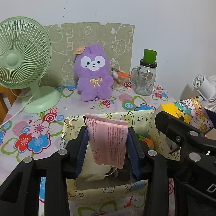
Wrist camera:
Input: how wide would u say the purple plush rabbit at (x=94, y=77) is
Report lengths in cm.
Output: 12.5cm.
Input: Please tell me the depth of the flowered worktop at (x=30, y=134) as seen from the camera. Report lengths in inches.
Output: 11.5in.
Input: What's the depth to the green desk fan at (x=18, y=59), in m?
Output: 0.229m.
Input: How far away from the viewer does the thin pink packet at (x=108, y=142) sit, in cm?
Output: 10.9cm.
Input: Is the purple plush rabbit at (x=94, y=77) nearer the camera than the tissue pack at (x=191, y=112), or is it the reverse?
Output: The tissue pack.
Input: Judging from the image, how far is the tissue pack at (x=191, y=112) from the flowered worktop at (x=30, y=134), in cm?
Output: 37.7cm.
